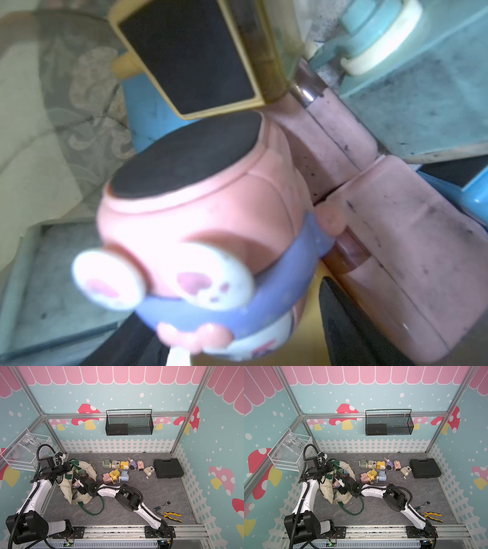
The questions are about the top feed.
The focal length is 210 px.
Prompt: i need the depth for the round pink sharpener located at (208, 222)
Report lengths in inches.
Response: 2.1 inches from the camera.

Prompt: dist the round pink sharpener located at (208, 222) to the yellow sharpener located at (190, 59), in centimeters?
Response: Best guess: 5.8 centimeters.

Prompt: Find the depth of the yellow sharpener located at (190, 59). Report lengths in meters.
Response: Around 0.076 meters.

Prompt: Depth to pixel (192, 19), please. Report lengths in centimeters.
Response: The camera is 6.6 centimeters from pixel (192, 19).

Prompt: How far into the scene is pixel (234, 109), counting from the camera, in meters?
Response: 0.088 meters, roughly.

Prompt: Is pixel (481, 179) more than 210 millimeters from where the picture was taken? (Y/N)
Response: N

